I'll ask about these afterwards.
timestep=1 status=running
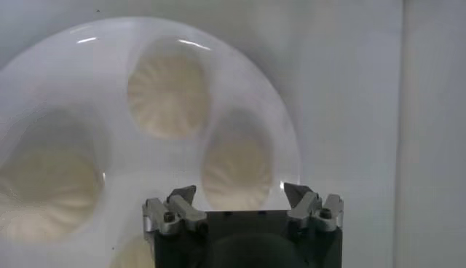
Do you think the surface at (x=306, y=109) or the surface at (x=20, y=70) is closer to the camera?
the surface at (x=20, y=70)
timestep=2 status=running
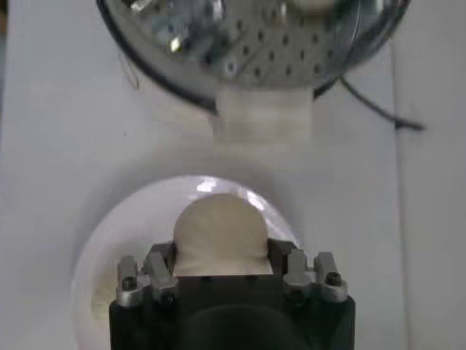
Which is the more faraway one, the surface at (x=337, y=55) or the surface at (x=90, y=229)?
Farther: the surface at (x=90, y=229)
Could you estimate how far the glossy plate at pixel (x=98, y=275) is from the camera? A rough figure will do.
Its depth is about 39 cm.
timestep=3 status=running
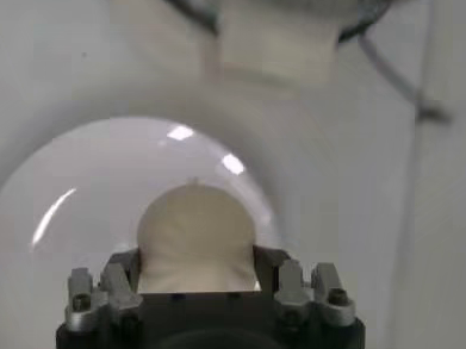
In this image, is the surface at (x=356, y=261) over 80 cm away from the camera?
No
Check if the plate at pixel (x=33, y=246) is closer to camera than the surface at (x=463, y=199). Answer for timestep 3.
Yes
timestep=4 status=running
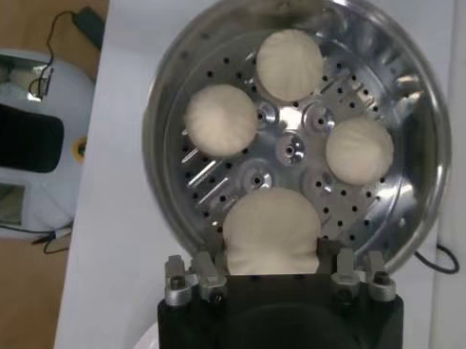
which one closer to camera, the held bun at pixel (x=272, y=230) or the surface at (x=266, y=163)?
That would be the held bun at pixel (x=272, y=230).
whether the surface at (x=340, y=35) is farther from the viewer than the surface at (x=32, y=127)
No
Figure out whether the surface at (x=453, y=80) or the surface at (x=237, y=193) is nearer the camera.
The surface at (x=237, y=193) is closer to the camera.
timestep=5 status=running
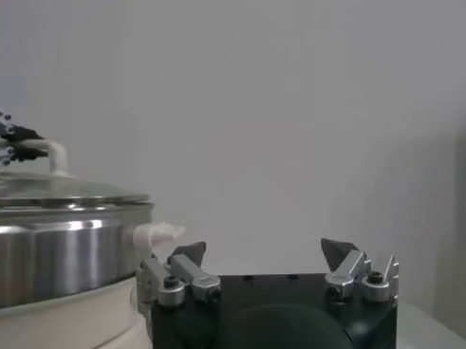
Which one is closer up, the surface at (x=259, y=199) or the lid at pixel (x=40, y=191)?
The lid at pixel (x=40, y=191) is nearer.
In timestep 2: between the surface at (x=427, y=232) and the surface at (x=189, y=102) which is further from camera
Farther: the surface at (x=427, y=232)
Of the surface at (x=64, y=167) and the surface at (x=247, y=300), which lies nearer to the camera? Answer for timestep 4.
Should be the surface at (x=247, y=300).
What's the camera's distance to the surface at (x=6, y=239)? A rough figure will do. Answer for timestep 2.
38 cm, roughly.
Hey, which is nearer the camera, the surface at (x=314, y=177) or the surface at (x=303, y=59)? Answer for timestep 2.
The surface at (x=303, y=59) is in front.
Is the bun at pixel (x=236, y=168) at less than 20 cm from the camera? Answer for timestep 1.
No
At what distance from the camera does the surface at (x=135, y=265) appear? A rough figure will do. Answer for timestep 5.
The surface at (x=135, y=265) sits about 35 cm away.
